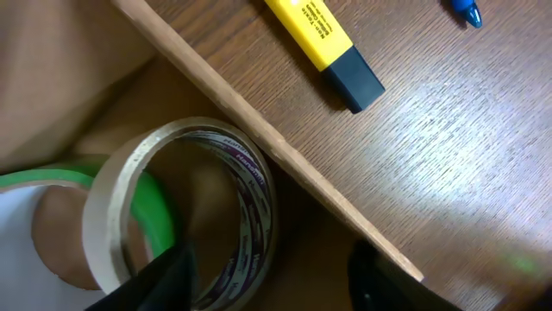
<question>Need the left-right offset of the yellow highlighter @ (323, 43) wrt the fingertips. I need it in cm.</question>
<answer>2.7 right</answer>
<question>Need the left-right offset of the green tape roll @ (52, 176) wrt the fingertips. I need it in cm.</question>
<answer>9.8 left</answer>
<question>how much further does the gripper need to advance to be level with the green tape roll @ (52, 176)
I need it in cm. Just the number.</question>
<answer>3.4</answer>
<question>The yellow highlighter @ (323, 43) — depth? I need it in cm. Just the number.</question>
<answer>15.9</answer>
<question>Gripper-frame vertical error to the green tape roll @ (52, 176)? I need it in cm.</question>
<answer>1.1 up</answer>
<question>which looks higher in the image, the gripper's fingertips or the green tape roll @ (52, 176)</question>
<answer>the green tape roll @ (52, 176)</answer>
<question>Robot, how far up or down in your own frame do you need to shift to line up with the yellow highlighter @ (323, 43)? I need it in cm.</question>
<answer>6.0 up</answer>
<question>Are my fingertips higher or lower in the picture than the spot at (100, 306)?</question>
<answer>higher</answer>
